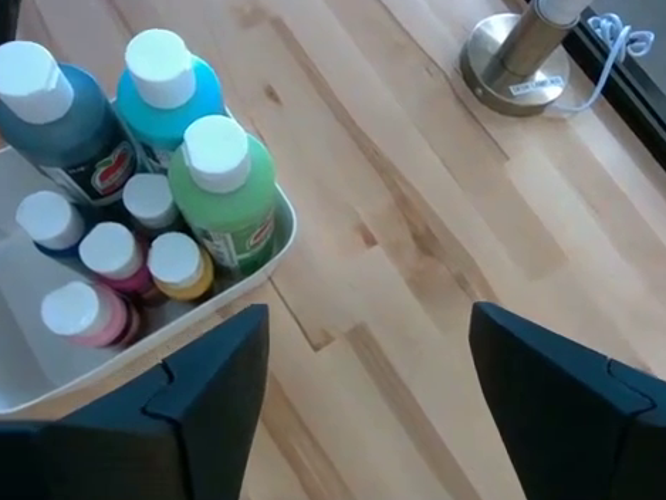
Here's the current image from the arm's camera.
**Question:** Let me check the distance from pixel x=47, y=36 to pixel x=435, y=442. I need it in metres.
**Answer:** My estimate is 0.441 metres.

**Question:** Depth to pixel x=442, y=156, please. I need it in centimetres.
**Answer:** Somewhere near 39.4 centimetres.

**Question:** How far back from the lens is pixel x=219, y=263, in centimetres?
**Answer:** It's roughly 28.0 centimetres from the lens.

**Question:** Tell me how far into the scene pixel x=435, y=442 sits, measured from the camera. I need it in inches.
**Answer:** About 13.0 inches from the camera.

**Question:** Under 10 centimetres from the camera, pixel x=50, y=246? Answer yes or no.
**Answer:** No

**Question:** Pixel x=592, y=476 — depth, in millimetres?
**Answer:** 66 millimetres.

